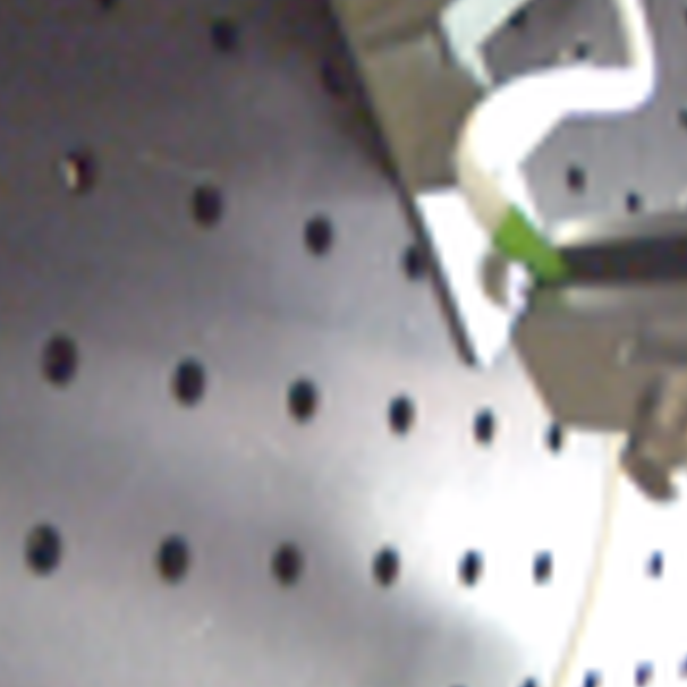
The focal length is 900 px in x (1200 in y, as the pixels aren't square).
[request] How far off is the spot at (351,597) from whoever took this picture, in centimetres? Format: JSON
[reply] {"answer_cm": 18.4}
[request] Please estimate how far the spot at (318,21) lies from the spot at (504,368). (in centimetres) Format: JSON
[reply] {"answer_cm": 7.5}
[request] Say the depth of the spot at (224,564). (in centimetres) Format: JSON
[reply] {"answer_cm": 16.7}
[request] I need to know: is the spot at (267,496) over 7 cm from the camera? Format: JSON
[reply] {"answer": true}
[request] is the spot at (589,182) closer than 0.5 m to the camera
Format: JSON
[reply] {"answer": true}
